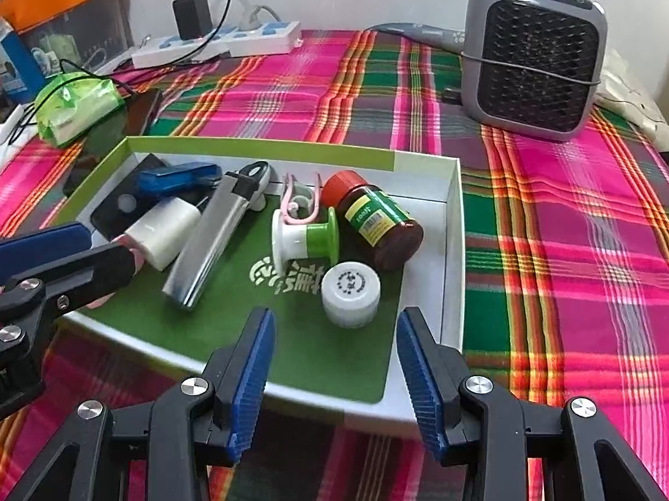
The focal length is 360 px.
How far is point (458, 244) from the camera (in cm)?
15.9
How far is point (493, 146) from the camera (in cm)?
25.7
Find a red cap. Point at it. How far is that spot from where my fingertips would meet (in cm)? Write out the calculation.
Where the fingertips would meet: pixel (335, 325), depth ≈ 12.9 cm
Red cap: pixel (346, 180), depth ≈ 18.9 cm
Forward = object depth − fingertip depth = 18.9 − 12.9 = 6.0 cm
Right of the fingertips ≈ 0.6 cm
Down from the fingertips ≈ -6.0 cm
Straight-line distance = √(forward² + right² + down²) = √(6.0² + 0.6² + (-6.0)²) = 8.5 cm
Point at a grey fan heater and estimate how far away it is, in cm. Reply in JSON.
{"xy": [545, 27], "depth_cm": 19.8}
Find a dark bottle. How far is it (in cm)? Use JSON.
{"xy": [388, 231], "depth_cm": 16.4}
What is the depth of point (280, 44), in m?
0.407
